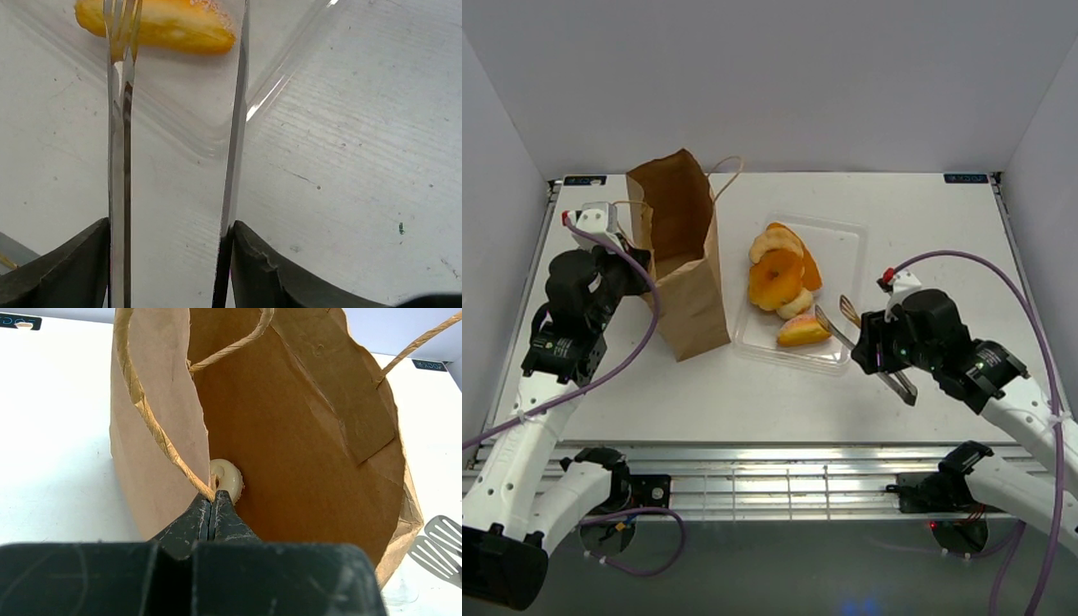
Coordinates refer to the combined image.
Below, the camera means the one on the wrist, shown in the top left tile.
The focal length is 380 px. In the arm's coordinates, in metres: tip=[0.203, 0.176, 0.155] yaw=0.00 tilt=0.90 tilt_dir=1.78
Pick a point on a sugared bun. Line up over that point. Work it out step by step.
Sugared bun: pixel (167, 15)
Where the gripper would land: (225, 207)
Gap right in the image ≈ -0.027 m
Gap up in the image ≈ 0.122 m
Image right, in the arm's axes = (cos(yaw), sin(yaw)) = (cos(0.00), sin(0.00)) = (1.000, 0.000)
Image up, in the arm's axes = (-sin(yaw), cos(yaw)) = (0.000, 1.000)
Move = gap right × image right + gap up × image up = -0.027 × (1.000, 0.000) + 0.122 × (0.000, 1.000) = (-0.027, 0.122) m
Target = tip + move = (0.203, 0.176) + (-0.027, 0.122) = (0.176, 0.298) m
Distance to move = √((-0.027)² + 0.122²) = 0.125 m
Already lined up (within 0.02 m)? 0.125 ≥ 0.02, so no
